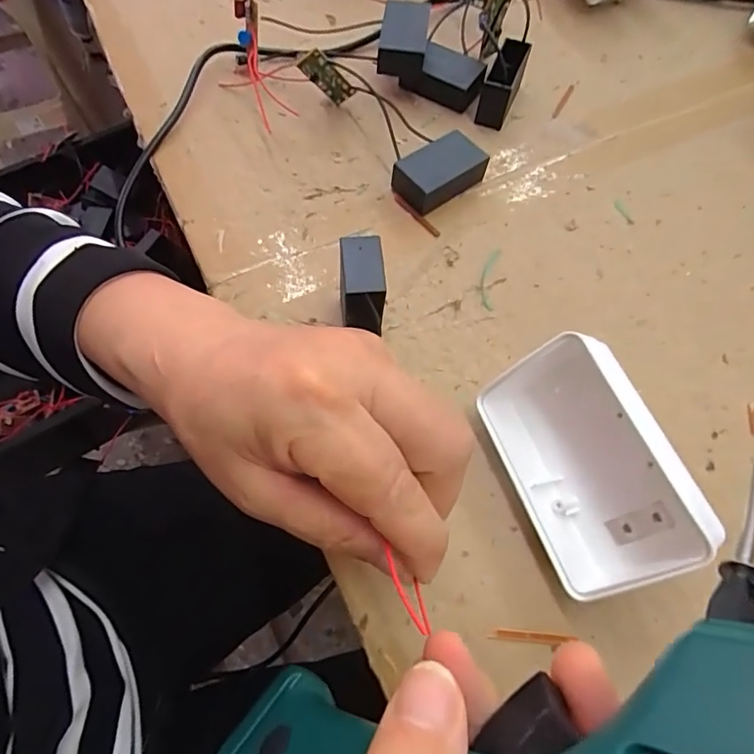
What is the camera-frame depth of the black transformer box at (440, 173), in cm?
28.9
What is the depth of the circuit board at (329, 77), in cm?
30.7
